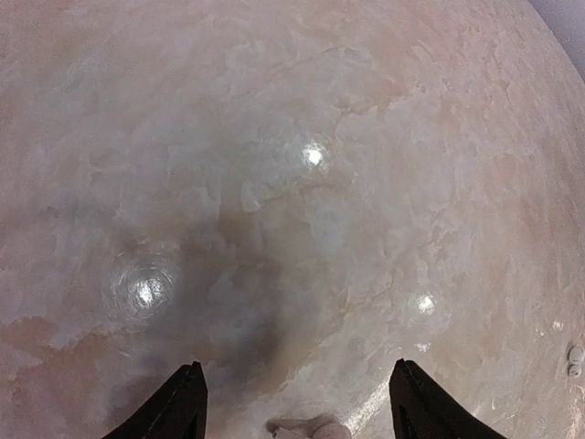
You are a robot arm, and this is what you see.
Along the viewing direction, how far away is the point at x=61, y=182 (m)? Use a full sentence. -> In camera coordinates, the point at x=61, y=182 has a depth of 0.107 m.
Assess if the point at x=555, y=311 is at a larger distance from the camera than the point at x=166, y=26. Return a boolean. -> True
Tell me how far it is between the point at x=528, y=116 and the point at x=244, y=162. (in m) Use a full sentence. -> Between the point at x=528, y=116 and the point at x=244, y=162, the distance is 0.254 m.
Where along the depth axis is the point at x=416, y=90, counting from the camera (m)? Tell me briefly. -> The point at x=416, y=90 is at a depth of 0.175 m.
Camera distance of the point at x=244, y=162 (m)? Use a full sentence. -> The range from the camera to the point at x=244, y=162 is 0.133 m.
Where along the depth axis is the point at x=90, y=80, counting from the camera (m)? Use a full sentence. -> The camera sees the point at x=90, y=80 at a depth of 0.117 m.
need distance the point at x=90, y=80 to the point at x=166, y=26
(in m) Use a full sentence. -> Taking depth into account, the point at x=90, y=80 and the point at x=166, y=26 are 0.047 m apart.
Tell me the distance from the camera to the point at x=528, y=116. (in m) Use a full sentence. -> The camera is separated from the point at x=528, y=116 by 0.222 m.
